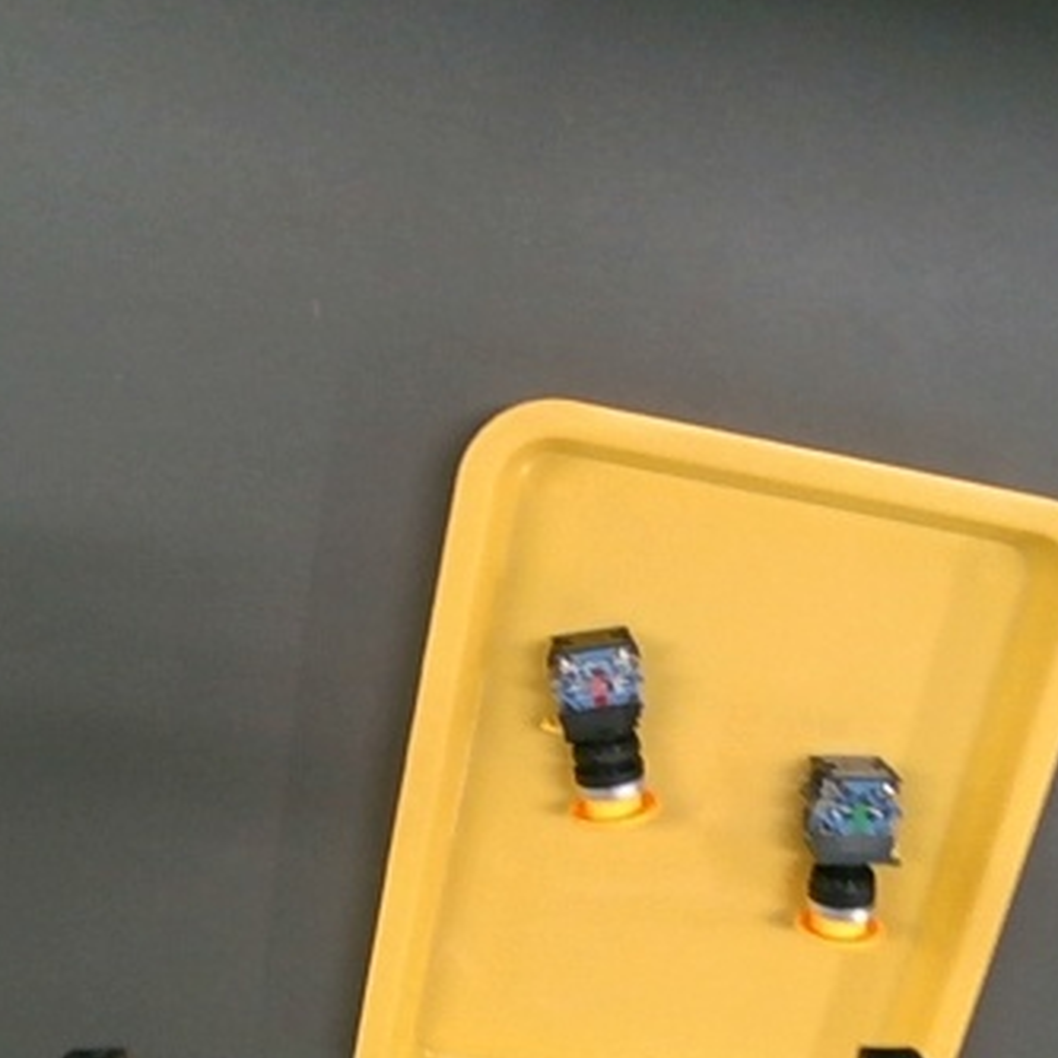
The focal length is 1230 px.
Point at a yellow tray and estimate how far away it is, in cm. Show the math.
Location: (589, 989)
Endpoints: (408, 752), (1019, 871)
Size in the image = √((1019 − 408)² + (871 − 752)²) = 622 px
Physical size ≈ 26.6 cm
Depth = focal length × physical size / size in the image = 1230 × 26.6 / 622 = 52.6 cm
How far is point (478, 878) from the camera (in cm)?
54.7
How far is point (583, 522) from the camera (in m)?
0.502
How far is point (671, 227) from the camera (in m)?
0.473
